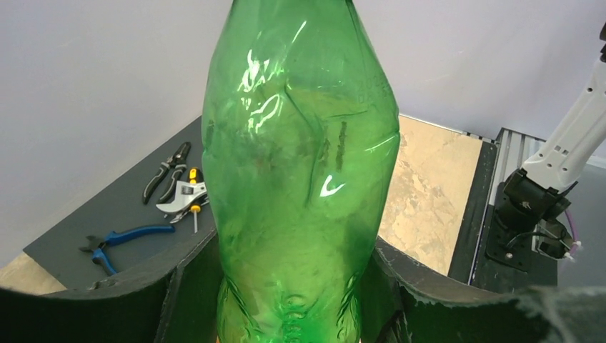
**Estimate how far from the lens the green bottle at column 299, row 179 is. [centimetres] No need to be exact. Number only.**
8

